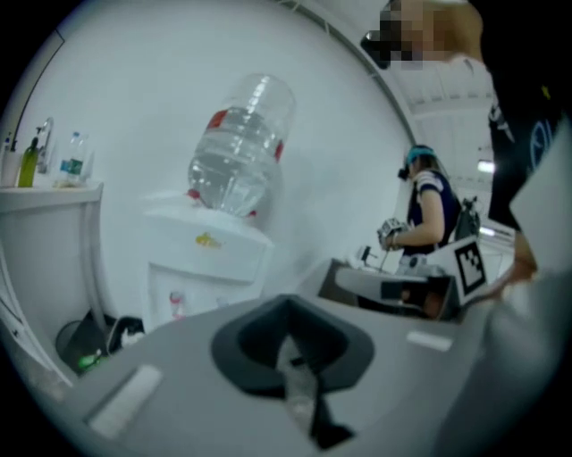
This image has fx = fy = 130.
[request] What's the camera depth reading for the spot at (x=231, y=291)? I need it in millimetres. Roughly is fine. Just the number.
[reply] 332
[request] What distance is there between the spot at (x=180, y=219) and the spot at (x=178, y=225)? I need it in millimetres. Roughly is fine. Just the number.
[reply] 13
[request] Estimate how far from the lens the spot at (x=254, y=253) is. I need it in millimetres. Roughly is fine. Just the number.
[reply] 304
[request] how far away is the spot at (x=180, y=219) from the camera in this shot
I need it in millimetres. Roughly is fine. Just the number.
[reply] 221
[request] How far is the spot at (x=178, y=225) from me, looking through this camera? I need it in millimetres. Roughly is fine. Just the number.
[reply] 220
[request] What's the z-distance of the spot at (x=291, y=165) from the camera? I need it in millimetres. Roughly is fine. Just the number.
[reply] 652
